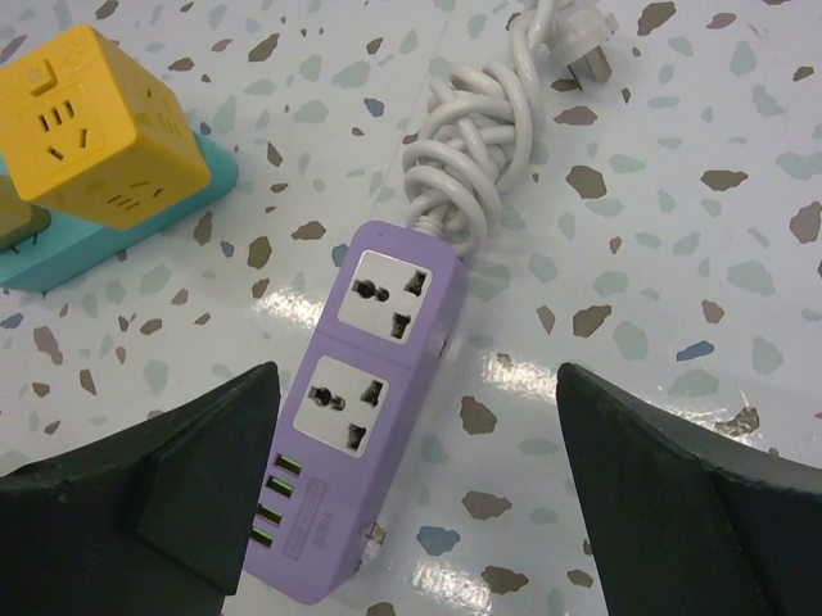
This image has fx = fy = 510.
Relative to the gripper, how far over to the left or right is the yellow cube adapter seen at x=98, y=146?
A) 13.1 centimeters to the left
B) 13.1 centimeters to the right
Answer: A
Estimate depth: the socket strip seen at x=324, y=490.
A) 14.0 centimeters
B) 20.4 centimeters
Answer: B
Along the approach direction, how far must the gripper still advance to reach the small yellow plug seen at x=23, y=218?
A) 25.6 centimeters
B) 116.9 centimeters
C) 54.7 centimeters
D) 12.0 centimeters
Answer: D
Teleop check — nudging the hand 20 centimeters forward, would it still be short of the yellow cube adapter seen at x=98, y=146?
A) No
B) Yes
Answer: A
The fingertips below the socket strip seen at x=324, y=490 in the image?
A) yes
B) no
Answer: B
